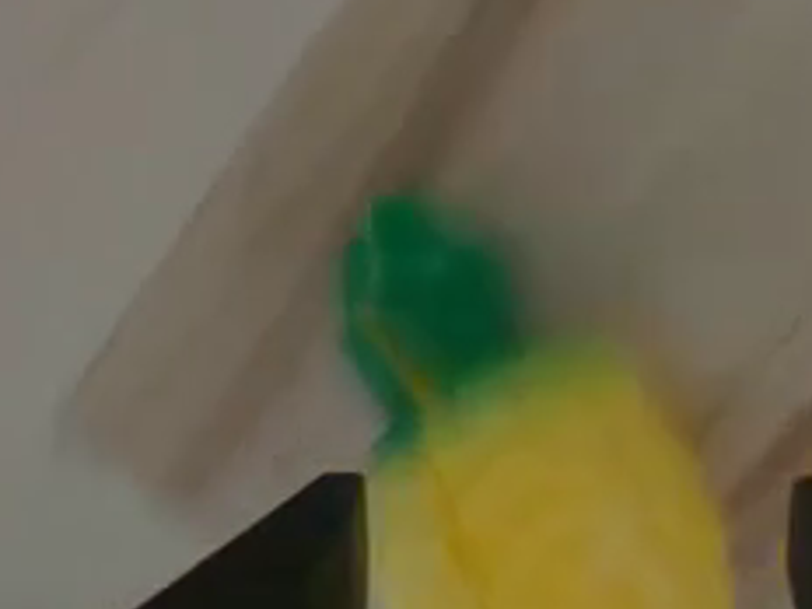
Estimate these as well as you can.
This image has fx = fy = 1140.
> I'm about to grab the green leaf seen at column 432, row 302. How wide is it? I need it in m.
Maybe 0.024 meters.
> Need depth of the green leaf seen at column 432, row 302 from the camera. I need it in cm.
Estimated at 15.1 centimeters.
